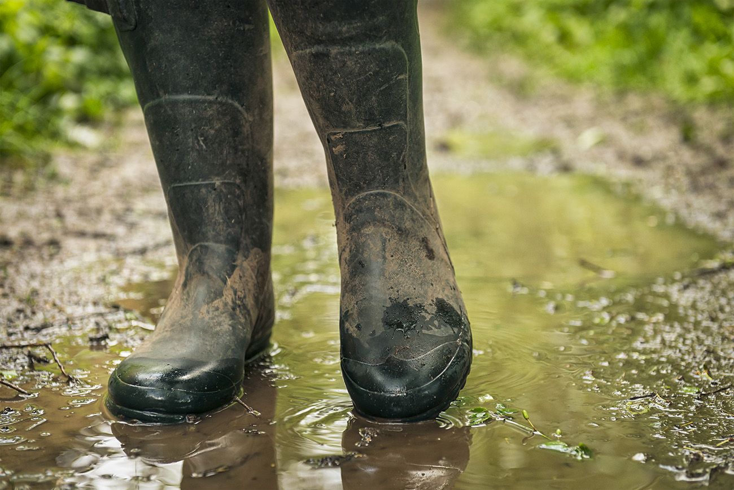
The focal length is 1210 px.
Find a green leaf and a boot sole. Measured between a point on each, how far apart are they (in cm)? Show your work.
Green leaf: pixel (568, 449), depth ~ 101.6 cm
Boot sole: pixel (182, 418), depth ~ 108.3 cm
Difference across the image ~ 33.5 cm
Depth difference = 108.3 - 101.6 = 6.7 cm
Straight-line distance = sqrt(difference across the image**2 + depth difference**2) = sqrt(33.5**2 + 6.7**2) = 34.2 cm
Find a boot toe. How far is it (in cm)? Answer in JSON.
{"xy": [170, 388], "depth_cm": 107.8}
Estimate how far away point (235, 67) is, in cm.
114.5
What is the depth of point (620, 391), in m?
1.130
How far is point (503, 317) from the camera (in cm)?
133.9
